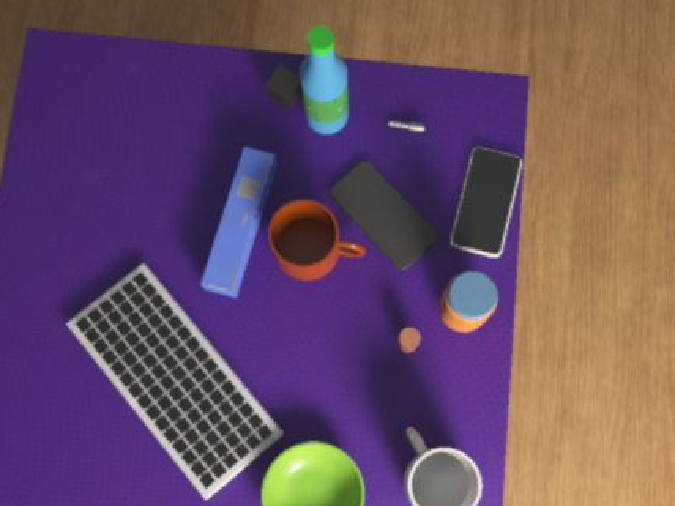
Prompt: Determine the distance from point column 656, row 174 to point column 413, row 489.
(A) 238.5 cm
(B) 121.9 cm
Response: (B)

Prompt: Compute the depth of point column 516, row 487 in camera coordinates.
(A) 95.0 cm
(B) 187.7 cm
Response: (B)

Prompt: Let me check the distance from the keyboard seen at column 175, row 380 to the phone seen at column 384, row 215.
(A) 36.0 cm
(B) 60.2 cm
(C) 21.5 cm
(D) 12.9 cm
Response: (A)

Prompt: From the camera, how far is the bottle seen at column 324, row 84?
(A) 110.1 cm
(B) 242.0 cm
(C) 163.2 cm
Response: (A)

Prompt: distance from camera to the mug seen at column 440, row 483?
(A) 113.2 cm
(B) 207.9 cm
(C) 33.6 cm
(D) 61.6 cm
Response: (A)

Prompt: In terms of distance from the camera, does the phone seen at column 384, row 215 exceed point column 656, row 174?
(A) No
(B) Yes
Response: (A)

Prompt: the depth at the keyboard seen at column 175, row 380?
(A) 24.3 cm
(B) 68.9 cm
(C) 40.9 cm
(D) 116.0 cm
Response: (D)

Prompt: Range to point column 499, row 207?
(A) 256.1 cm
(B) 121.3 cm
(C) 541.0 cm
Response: (B)

